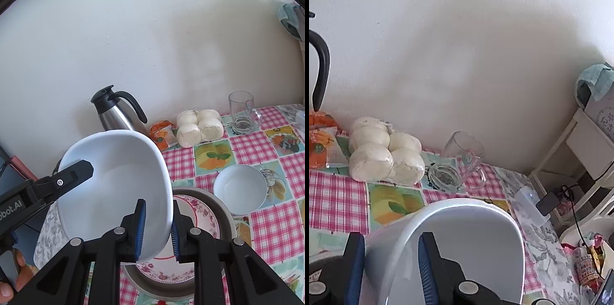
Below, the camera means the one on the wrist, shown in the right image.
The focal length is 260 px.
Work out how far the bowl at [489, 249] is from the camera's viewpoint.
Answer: approximately 6.6 in
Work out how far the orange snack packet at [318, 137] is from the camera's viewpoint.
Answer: approximately 16.5 in
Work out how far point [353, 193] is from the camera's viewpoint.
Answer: approximately 16.7 in
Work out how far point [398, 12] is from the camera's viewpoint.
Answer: approximately 17.7 in
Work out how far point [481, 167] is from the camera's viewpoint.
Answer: approximately 28.2 in
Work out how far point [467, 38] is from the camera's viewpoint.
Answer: approximately 21.1 in
